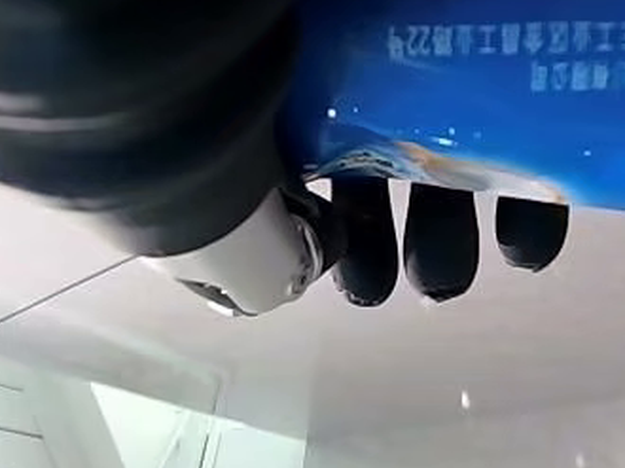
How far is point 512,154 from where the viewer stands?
8.2 cm

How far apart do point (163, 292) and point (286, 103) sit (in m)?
1.011

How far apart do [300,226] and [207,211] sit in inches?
0.98

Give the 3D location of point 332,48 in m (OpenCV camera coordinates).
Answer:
(0.003, -0.026, 0.083)

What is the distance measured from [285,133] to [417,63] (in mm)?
24

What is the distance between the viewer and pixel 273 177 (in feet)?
0.310

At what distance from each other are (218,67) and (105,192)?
2.3 centimetres

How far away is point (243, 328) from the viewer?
3.817 feet

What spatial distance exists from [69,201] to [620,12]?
73mm

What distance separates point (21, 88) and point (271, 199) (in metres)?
0.040

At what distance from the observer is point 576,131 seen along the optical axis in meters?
0.075

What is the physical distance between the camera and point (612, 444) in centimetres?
125.3

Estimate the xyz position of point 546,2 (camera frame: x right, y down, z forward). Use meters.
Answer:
(0.028, -0.028, 0.068)

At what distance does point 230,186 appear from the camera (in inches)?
3.38

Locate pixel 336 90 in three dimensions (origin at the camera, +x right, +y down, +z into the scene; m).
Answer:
(0.004, -0.021, 0.085)

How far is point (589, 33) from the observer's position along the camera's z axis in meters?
0.067

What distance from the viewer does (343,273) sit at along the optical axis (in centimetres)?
12.8

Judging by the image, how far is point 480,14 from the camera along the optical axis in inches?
2.83
